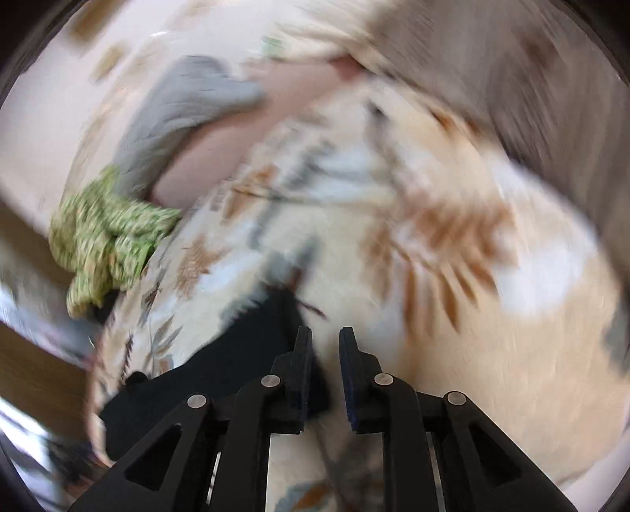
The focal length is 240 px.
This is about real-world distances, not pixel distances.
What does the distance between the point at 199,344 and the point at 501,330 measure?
31.0cm

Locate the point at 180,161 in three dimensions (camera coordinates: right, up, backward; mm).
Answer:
(-402, 316, -561)

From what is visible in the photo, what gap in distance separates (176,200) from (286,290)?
62.1 cm

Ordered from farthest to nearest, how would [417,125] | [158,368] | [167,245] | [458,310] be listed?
1. [167,245]
2. [158,368]
3. [417,125]
4. [458,310]

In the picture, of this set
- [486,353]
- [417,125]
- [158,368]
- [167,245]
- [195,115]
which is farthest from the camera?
[167,245]

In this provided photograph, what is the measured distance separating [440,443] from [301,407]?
0.159 ft

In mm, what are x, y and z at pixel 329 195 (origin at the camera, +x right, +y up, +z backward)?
(9, 87, -268)

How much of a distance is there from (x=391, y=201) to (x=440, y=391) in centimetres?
16.5

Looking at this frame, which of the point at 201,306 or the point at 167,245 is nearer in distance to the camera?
the point at 201,306

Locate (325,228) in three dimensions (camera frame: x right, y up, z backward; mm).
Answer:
(4, 45, -247)

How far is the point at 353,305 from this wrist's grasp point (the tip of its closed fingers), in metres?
0.059

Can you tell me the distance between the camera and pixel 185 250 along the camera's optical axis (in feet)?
1.488

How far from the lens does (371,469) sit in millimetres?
113

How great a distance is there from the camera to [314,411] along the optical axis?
0.508ft

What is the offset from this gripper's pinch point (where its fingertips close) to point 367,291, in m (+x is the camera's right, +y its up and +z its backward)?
(0.034, 0.022, -0.052)

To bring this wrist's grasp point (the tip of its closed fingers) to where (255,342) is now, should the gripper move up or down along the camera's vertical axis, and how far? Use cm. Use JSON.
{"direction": "down", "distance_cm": 2.9}

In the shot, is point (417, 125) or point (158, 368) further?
point (158, 368)

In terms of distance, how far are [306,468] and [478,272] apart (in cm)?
18.1

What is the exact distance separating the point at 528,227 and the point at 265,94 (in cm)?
61.1

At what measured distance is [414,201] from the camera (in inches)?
6.57

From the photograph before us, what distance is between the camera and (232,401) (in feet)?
0.234

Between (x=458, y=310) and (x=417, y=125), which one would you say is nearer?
(x=458, y=310)

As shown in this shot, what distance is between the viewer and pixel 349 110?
0.375 meters

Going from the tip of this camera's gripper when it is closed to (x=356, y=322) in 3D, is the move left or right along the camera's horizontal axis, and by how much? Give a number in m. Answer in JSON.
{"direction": "right", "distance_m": 0.025}

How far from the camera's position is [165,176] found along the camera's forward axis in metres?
0.583

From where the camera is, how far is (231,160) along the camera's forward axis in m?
0.576

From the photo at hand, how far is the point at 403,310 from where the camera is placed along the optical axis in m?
0.145
